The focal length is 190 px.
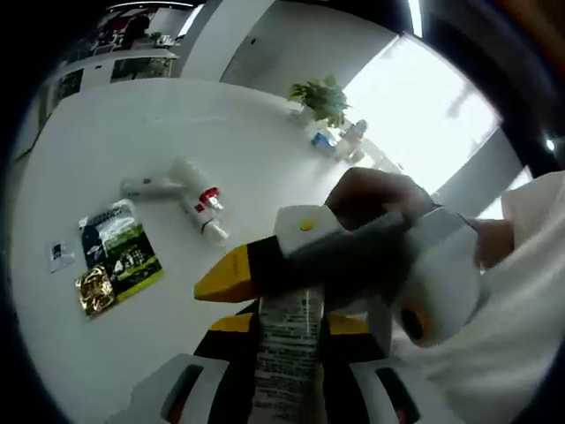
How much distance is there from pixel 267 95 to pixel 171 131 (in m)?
1.055

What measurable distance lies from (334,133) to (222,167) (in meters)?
0.916

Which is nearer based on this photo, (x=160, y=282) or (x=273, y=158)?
(x=160, y=282)

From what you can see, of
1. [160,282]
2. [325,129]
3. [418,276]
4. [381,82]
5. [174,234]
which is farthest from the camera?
[381,82]

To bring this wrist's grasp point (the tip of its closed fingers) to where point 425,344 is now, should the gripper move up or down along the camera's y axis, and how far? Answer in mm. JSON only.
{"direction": "down", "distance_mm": 19}

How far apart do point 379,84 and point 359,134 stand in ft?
5.179

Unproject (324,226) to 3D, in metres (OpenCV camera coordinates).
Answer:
(0.018, -0.002, 0.102)

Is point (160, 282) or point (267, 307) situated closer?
point (267, 307)

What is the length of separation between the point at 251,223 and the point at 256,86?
2.965 meters

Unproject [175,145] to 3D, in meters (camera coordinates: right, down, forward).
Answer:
(-0.287, -0.209, 0.362)

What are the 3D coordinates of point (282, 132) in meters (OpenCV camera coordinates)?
(-0.038, -0.431, 0.753)

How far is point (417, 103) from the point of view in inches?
56.24

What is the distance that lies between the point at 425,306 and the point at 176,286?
0.276 metres

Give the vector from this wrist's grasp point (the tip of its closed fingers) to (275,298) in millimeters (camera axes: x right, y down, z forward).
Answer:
(-6, -12, -25)

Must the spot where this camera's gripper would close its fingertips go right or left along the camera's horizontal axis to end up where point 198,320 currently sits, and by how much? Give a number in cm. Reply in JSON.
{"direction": "left", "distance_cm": 12.4}

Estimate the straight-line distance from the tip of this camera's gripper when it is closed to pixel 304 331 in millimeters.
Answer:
40

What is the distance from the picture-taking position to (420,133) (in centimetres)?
158.2

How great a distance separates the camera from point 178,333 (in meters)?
0.183

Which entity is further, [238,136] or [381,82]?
[381,82]

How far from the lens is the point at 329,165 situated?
802 mm

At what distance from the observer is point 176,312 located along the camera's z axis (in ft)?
0.649

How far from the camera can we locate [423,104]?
1.390 m

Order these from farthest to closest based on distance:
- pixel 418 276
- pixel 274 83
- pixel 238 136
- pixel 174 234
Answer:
pixel 274 83 > pixel 238 136 > pixel 174 234 > pixel 418 276

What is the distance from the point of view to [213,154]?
420mm

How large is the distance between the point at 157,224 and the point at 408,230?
322 mm

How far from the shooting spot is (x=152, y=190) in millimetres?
248

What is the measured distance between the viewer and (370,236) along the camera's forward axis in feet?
0.298
